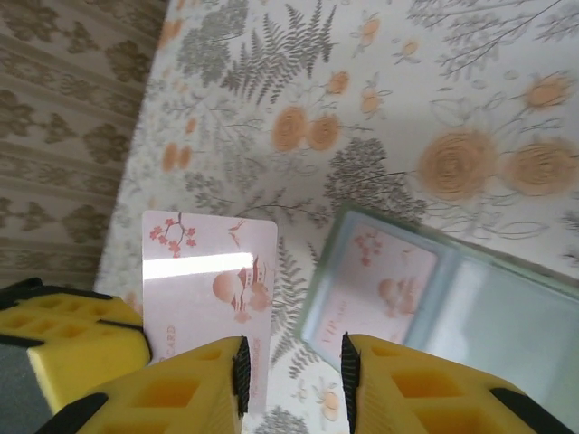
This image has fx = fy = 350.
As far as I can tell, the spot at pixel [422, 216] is 0.207 m from the camera.
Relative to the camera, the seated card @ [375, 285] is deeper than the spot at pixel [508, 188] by 0.043 m.
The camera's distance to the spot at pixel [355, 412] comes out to 0.083 m.
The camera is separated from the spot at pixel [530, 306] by 0.163 m.
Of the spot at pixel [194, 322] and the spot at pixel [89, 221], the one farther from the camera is the spot at pixel [89, 221].
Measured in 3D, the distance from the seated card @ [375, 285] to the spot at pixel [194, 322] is 0.120 m.
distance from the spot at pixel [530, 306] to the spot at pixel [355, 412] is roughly 0.125 m
